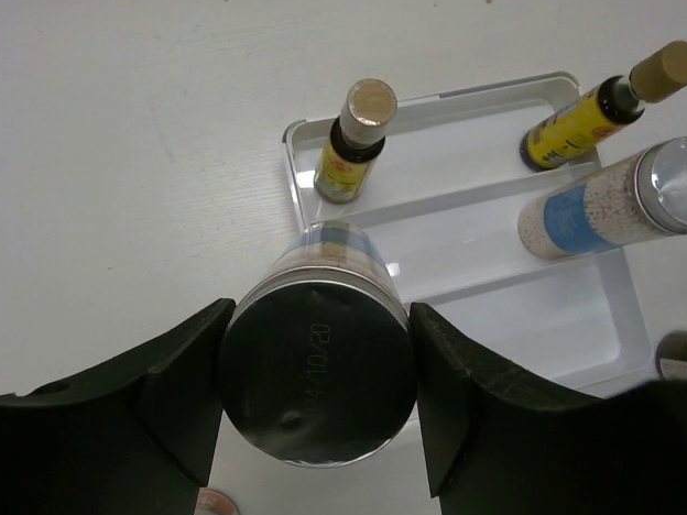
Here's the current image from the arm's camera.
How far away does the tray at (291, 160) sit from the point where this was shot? Approximately 34.6 centimeters.
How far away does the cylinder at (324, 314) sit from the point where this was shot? Approximately 11.5 centimeters.
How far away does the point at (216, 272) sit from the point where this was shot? Approximately 37.5 centimeters.
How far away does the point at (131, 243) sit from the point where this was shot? Approximately 37.1 centimeters.
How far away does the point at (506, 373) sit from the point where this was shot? Approximately 8.5 centimeters.
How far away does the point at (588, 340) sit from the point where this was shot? Approximately 39.9 centimeters.
